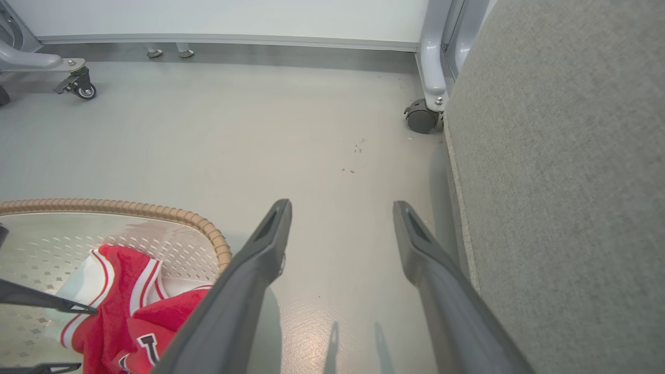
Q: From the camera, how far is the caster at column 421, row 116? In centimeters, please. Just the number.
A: 45.8
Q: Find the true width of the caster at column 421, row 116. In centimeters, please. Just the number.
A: 5.8
